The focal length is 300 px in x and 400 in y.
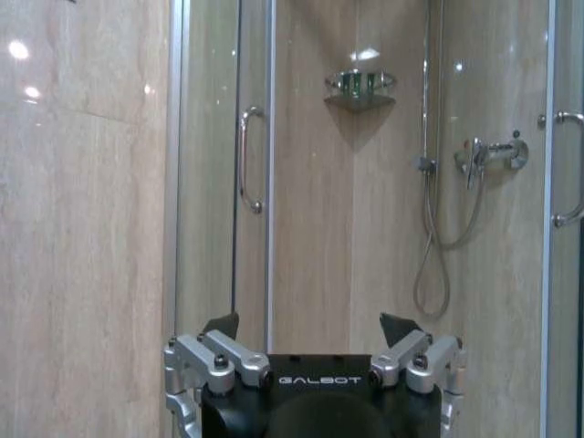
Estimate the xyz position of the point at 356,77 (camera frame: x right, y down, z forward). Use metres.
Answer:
(0.259, -0.469, 1.275)

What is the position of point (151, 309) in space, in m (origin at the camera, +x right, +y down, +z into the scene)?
(-0.419, 0.190, 0.861)

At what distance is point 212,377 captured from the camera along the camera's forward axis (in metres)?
0.129

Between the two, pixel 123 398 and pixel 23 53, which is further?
pixel 123 398

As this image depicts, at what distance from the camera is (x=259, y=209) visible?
0.582m

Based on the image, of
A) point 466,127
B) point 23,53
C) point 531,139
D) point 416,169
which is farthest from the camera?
point 416,169

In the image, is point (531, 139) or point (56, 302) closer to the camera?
point (56, 302)

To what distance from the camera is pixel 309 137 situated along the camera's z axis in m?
1.238

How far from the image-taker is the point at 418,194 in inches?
45.82

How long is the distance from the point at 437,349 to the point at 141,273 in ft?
2.825

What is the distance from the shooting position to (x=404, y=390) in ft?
0.444

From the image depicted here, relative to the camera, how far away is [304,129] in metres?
1.216

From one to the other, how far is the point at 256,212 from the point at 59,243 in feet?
1.735

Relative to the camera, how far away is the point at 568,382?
53.7 centimetres

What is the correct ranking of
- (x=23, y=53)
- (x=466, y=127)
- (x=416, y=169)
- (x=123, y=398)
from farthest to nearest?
(x=416, y=169) → (x=466, y=127) → (x=123, y=398) → (x=23, y=53)

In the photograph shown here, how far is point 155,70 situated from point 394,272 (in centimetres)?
101.5

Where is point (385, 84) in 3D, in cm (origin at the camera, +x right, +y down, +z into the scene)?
(37.3, -43.2, 123.7)

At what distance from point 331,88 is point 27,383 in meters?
1.225

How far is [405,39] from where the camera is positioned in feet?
4.014

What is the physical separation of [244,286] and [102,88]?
0.574 meters

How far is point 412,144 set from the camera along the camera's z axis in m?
1.187

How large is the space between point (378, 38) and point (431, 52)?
0.910 feet

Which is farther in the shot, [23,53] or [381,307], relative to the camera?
[381,307]
